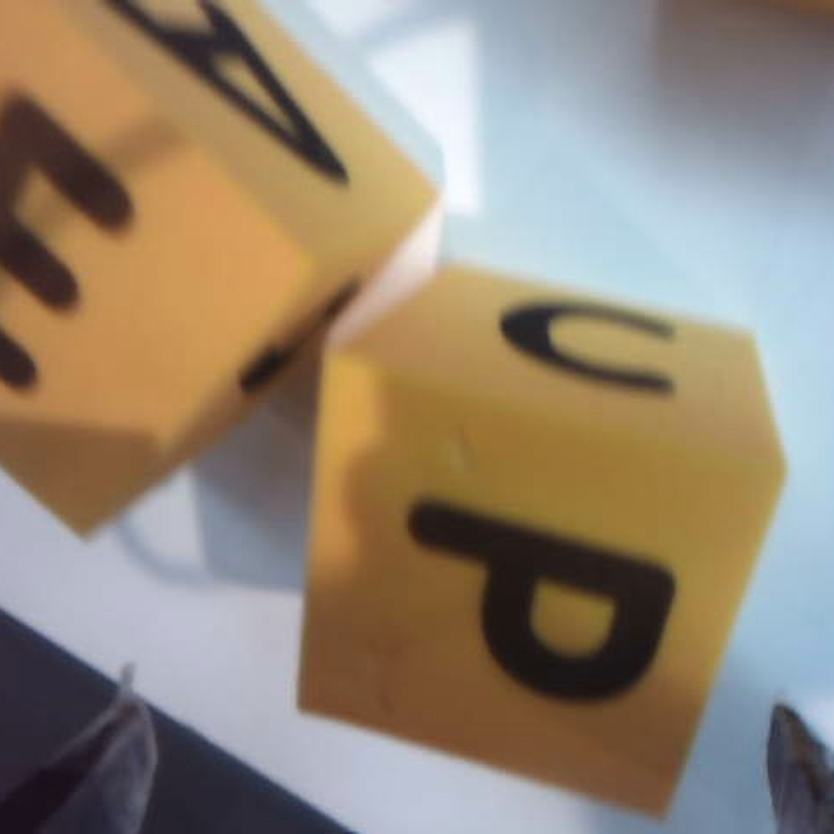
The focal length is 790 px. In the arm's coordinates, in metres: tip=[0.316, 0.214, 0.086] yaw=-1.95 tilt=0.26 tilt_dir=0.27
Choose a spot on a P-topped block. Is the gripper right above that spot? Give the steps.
P-topped block: pixel (548, 464)
Where the gripper would land: (467, 689)
Offset right in the image ≈ 0.010 m
Offset up in the image ≈ 0.032 m
Image right, in the arm's axes = (cos(yaw), sin(yaw)) = (cos(-1.95), sin(-1.95)) = (-0.370, -0.929)
Image up, in the arm's axes = (-sin(yaw), cos(yaw)) = (0.929, -0.370)
Move = offset right · image right + offset up · image up = 0.010 · (-0.370, -0.929) + 0.032 · (0.929, -0.370) = (0.026, -0.021) m
New position = tip + move = (0.316, 0.214) + (0.026, -0.021) = (0.342, 0.193) m
Length of the move = √(0.026² + (-0.021)²) = 0.033 m
Lined up (within 0.02 m)? 0.033 ≥ 0.02, so no
